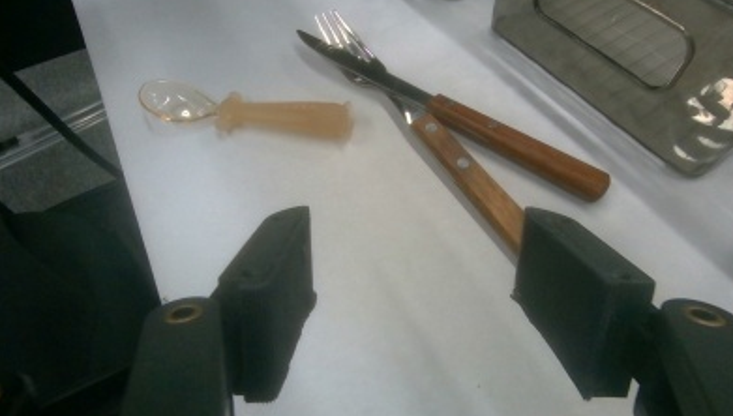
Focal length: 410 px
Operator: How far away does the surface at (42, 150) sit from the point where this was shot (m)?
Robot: 1.141 meters
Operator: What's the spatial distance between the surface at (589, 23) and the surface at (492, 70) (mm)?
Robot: 67 millimeters
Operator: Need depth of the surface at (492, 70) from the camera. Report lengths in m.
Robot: 0.242 meters
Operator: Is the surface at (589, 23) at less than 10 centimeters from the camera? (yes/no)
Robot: no
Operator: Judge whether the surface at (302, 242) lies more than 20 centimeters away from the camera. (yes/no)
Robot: no
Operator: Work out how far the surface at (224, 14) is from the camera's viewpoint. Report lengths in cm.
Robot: 30.1 centimeters
